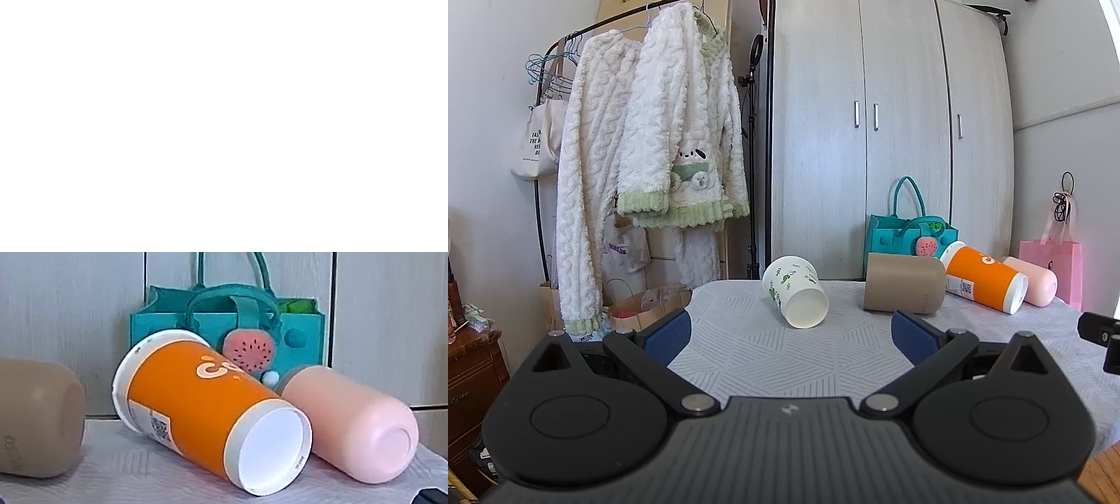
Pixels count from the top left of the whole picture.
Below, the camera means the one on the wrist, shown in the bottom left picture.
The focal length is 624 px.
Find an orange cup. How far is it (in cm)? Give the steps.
Pixel: (212, 414)
Edge pixels: (188, 459), (239, 367)
Span in the image = sqrt((239 - 188)^2 + (459 - 367)^2) = 105 px
Physical span ≈ 6.8 cm
Distance = focal length * physical span / span in the image = 624 * 6.8 / 105 = 40.4 cm
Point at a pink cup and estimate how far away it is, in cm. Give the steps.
Pixel: (354, 426)
Edge pixels: (326, 461), (364, 384)
Span in the image = sqrt((364 - 326)^2 + (461 - 384)^2) = 86 px
Physical span ≈ 5.7 cm
Distance = focal length * physical span / span in the image = 624 * 5.7 / 86 = 41.4 cm
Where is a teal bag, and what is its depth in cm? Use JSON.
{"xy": [229, 318], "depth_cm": 91.6}
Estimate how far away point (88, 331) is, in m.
1.092
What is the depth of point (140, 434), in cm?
47.7
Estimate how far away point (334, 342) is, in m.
1.163
